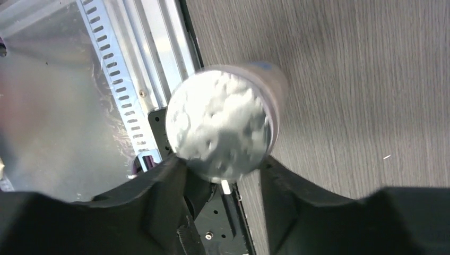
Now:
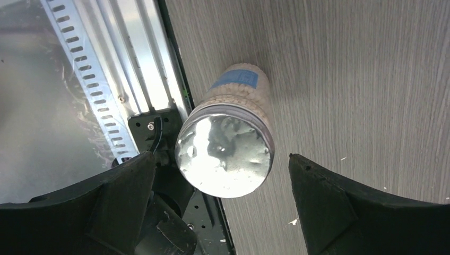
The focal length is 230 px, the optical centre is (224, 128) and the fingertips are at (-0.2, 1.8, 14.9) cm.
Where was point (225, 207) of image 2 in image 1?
[247, 214]
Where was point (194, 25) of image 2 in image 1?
[212, 15]
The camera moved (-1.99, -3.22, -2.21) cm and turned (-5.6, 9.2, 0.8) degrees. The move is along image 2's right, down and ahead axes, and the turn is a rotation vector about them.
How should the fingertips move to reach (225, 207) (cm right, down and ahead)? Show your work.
In image 1: (247, 214)
Lens distortion: small
Corrected for the turn = (247, 214) rotated by (5.6, -9.2, -0.8) degrees = (211, 189)
Parallax in y = 189 - 207 = -18 px
Pixels from centre = 189 - 128 = 61 px
Depth = (focal length × move down - pixels from centre × move ahead) / parallax = (230 × (-3.22) - 61 × (-2.21)) / (-18) = (-740.6 - (-134.81)) / (-18) = -605.79 / (-18) = 33.7 cm
Right of the camera = (x - centre x) × depth / focal length = (225 - 224) × 33.7 / 230 = 0.1 cm
Down from the camera = (y - centre y) × depth / focal length = (207 - 128) × 33.7 / 230 = 11.6 cm
Offset = (right, down, depth) - fingertips = (0.1, 11.6, 33.7) - (-0.2, 1.8, 14.9) = (0.3, 9.8, 18.8) cm
Would the fingertips close on that exact spot? no
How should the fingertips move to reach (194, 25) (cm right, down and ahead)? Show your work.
In image 1: (212, 15)
Lens distortion: small
Corrected for the turn = (212, 15) rotated by (5.6, -9.2, -0.8) degrees = (171, -17)
Parallax in y = -17 - 25 = -42 px
Pixels from centre = -17 - 128 = -145 px
Depth = (focal length × move down - pixels from centre × move ahead) / parallax = (230 × (-3.22) - (-145) × (-2.21)) / (-42) = (-740.6 - 320.45) / (-42) = -1061.05 / (-42) = 25.3 cm
Right of the camera = (x - centre x) × depth / focal length = (194 - 224) × 25.3 / 230 = -3.3 cm
Down from the camera = (y - centre y) × depth / focal length = (25 - 128) × 25.3 / 230 = -11.3 cm
Offset = (right, down, depth) - fingertips = (-3.3, -11.3, 25.3) - (-0.2, 1.8, 14.9) = (-3.1, -13.1, 10.4) cm
Would the fingertips close on that exact spot? no
